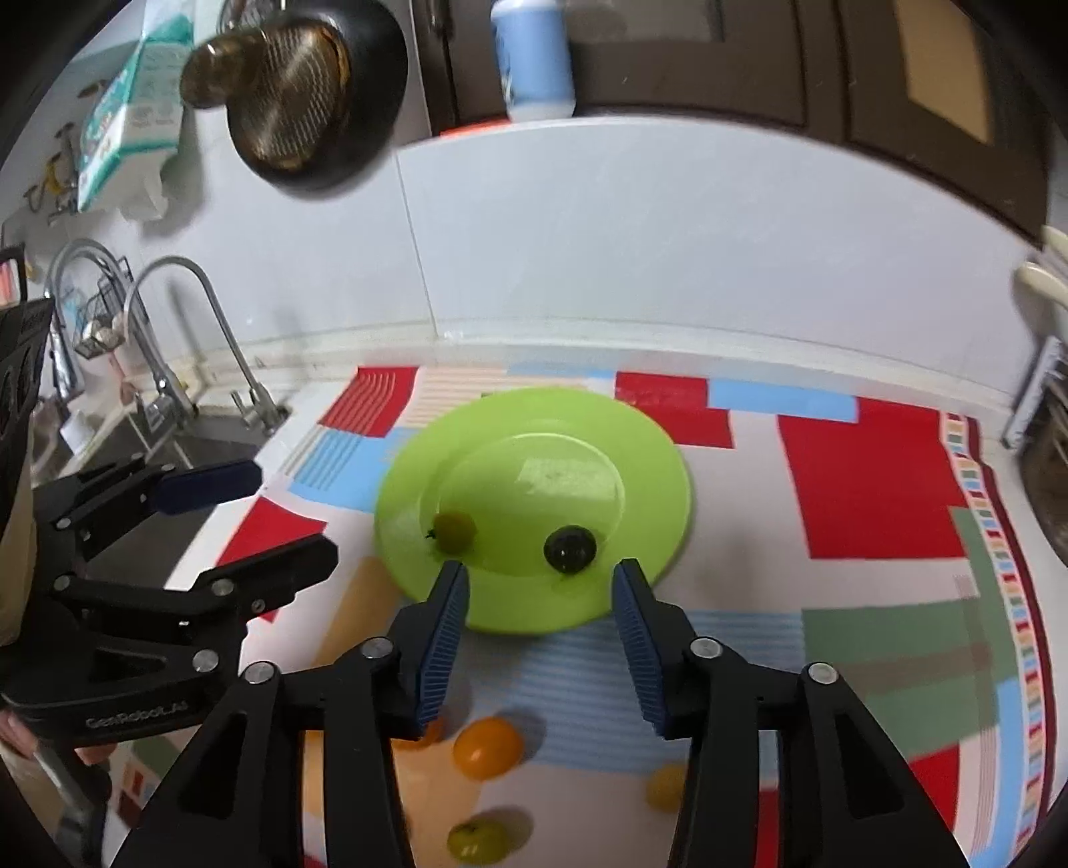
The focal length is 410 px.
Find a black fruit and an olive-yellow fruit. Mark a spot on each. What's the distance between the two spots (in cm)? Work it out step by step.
Black fruit: pixel (569, 548), depth ≈ 22.7 cm
Olive-yellow fruit: pixel (454, 531), depth ≈ 24.8 cm
Difference in the image plane ≈ 7.0 cm
Depth difference = 24.8 - 22.7 = 2.1 cm
Total distance = √(difference in the image plane² + depth difference²) = √(7.0² + 2.1²) = 7.3 cm
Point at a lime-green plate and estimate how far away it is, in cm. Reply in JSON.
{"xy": [535, 455], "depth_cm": 31.7}
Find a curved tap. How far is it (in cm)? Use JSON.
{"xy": [225, 327], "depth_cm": 33.7}
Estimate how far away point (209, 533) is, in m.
0.30
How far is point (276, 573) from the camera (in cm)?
10.3
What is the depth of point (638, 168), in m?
0.25
